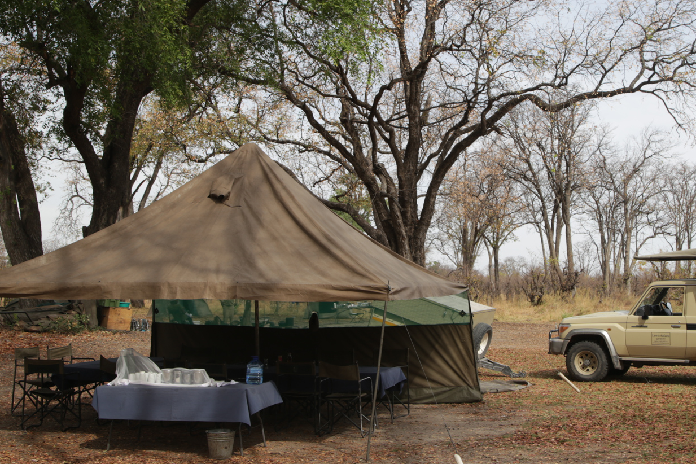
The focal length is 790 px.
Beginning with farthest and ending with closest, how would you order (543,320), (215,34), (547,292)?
(547,292), (543,320), (215,34)

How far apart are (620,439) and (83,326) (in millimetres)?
17992

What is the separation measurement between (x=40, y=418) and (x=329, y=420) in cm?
344

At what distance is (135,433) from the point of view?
944 cm

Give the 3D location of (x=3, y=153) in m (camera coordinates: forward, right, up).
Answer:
(20.07, -8.41, 1.95)

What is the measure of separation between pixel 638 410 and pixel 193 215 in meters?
6.41

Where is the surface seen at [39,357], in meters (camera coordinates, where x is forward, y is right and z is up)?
(10.09, -3.76, -1.53)

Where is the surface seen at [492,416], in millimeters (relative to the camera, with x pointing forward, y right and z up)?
(10464, 1931, -2456)

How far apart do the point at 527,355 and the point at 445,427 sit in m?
8.83

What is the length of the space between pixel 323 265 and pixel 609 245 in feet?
155

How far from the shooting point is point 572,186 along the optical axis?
139 feet

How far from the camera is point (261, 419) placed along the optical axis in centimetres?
905

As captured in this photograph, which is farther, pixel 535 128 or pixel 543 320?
pixel 535 128

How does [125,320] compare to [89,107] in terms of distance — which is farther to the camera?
[125,320]

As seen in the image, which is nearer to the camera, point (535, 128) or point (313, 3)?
point (313, 3)

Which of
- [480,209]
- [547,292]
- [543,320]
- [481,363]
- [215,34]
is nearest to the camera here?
[481,363]

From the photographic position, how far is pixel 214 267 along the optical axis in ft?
27.9

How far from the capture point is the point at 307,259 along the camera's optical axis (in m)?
8.65

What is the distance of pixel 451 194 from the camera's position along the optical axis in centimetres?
3918

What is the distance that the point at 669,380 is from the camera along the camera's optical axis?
45.4 feet

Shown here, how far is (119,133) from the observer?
1895 centimetres

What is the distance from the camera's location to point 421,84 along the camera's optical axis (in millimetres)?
26429

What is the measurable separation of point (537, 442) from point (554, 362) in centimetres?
841
